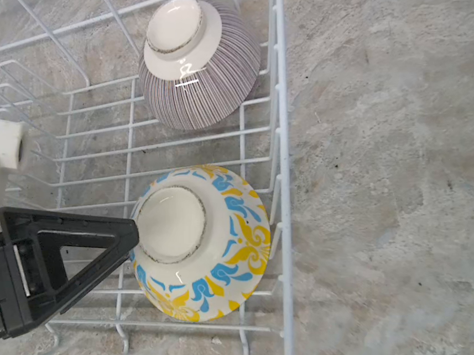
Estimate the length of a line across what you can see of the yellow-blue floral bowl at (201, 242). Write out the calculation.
Real size ≈ 10.1 cm
Edge pixels: (199, 321), (204, 166)
Apparent size = √((204 - 199)² + (321 - 166)²) = 155 px
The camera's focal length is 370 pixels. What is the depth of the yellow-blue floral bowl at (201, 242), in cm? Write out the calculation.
Depth = focal length · real size / apparent size = 370 · 10.1 / 155 = 24.1 cm
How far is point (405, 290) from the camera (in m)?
0.265
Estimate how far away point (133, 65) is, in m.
0.415
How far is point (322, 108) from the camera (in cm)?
31.8
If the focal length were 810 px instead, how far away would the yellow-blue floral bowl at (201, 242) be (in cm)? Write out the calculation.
Depth = focal length · real size / apparent size = 810 · 10.1 / 155 = 52.8 cm
